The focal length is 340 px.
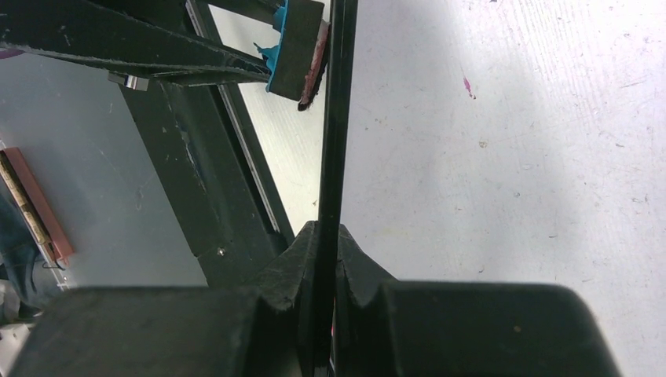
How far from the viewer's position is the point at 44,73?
470 mm

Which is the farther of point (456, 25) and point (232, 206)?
point (232, 206)

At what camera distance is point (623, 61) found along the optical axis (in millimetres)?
194

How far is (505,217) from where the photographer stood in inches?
9.83

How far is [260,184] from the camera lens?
0.354 m

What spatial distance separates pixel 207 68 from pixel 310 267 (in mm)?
95

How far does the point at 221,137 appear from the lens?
354 mm

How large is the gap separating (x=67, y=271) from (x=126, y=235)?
0.252m

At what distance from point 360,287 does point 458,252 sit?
221 millimetres

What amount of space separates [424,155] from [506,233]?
84 mm

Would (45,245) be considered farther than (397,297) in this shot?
Yes

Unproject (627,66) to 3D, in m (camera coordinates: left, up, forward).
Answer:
(-0.171, 0.070, 0.194)

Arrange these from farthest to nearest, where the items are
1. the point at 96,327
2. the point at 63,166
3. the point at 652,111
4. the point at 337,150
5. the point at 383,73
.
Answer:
the point at 63,166
the point at 383,73
the point at 652,111
the point at 337,150
the point at 96,327

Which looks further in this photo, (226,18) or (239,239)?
(239,239)

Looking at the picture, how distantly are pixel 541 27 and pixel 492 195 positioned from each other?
112 millimetres

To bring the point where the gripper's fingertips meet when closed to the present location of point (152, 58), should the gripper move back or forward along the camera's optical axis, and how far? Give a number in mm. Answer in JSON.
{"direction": "back", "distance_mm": 21}

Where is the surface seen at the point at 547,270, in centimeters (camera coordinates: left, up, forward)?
(-15.9, -6.1, 24.8)

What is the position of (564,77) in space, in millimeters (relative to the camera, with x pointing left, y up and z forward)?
(-145, 69, 209)

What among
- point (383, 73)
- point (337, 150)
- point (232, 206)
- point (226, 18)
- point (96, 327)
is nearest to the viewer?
point (96, 327)

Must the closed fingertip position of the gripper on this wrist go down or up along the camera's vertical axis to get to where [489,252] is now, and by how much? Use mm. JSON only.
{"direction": "down", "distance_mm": 32}

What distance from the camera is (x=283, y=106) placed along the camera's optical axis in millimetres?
310

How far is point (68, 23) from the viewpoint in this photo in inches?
4.24

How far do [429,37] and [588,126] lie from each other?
11.6cm

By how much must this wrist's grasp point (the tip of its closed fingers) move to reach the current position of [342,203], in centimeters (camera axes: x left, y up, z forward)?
(-1.4, 0.5, 16.2)

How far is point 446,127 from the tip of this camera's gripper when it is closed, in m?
0.148

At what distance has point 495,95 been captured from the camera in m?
0.229

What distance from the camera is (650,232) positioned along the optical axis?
8.37 inches
